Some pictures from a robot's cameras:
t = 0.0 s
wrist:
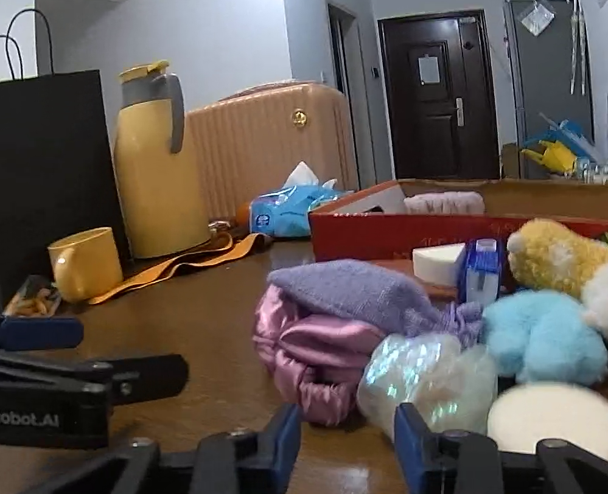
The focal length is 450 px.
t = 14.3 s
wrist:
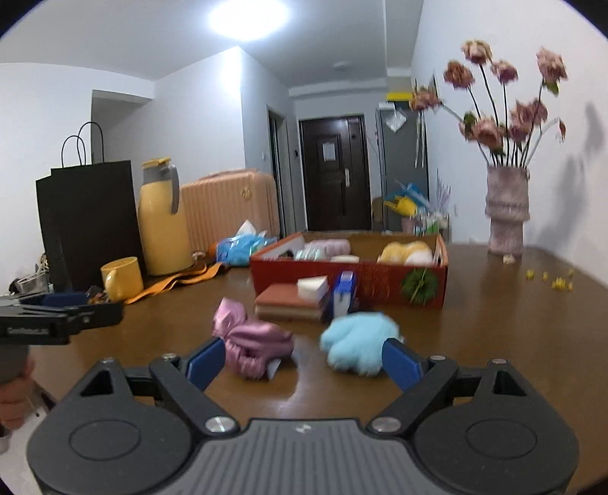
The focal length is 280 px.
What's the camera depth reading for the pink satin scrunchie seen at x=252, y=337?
~27.5 cm.
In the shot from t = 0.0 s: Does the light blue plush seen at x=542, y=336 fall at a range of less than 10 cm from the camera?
No.
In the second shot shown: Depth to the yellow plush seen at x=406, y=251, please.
~53.2 cm.
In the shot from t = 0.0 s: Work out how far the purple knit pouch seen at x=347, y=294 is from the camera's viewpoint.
~26.2 cm.
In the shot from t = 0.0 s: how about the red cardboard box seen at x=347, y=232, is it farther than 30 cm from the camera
Yes.
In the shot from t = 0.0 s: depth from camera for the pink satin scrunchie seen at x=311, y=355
~24.4 cm.
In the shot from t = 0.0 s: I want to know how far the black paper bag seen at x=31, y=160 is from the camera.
~55.4 cm.
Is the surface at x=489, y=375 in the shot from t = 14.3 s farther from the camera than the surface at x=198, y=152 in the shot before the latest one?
No.
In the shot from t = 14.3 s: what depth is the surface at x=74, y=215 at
~46.7 cm.
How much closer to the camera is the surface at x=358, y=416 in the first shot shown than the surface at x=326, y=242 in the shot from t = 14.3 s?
40.3 cm.
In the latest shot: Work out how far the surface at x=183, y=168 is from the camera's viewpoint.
~304.9 cm.
